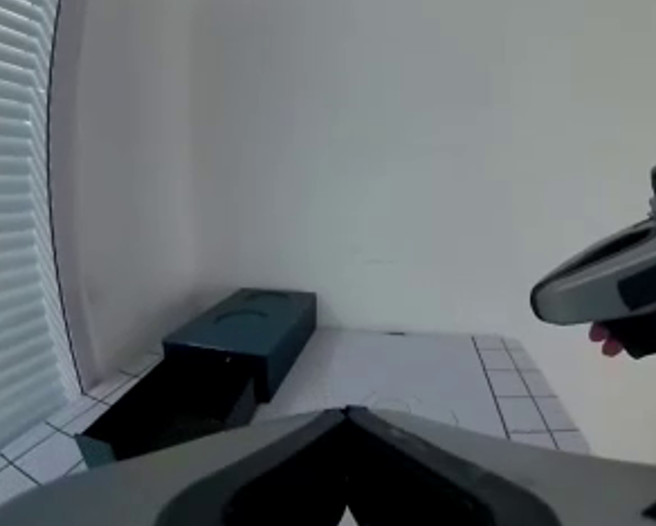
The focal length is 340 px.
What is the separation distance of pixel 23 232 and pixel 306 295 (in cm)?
42.9

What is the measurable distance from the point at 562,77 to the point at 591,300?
0.51 m

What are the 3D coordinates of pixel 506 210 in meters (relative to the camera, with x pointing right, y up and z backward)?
(0.292, 0.085, -0.510)

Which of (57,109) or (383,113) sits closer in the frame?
(57,109)

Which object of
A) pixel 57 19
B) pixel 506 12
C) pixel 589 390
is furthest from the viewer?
pixel 589 390

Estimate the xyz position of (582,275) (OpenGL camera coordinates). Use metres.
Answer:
(0.142, -0.008, -0.163)

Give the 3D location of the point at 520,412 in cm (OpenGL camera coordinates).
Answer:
(22.7, -18.0, -35.4)

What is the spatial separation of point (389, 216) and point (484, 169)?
0.570ft

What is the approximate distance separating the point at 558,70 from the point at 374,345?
0.56 meters

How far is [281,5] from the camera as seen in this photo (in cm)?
52.0

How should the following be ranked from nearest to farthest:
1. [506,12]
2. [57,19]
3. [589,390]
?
[57,19] → [506,12] → [589,390]

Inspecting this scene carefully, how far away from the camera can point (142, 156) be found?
0.50 meters

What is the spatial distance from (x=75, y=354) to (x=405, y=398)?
0.43 metres

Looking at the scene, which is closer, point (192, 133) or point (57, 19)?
point (57, 19)

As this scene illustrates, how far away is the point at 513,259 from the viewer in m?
0.52

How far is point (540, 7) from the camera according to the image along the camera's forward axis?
43.3 centimetres

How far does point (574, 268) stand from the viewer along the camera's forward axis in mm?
180

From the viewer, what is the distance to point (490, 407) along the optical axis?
36.9cm

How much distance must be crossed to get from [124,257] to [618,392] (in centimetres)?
90.5

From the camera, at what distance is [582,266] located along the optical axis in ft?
0.58

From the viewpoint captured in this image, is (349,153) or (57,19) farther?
(349,153)

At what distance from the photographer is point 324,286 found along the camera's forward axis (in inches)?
23.54

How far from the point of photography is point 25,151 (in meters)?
0.32
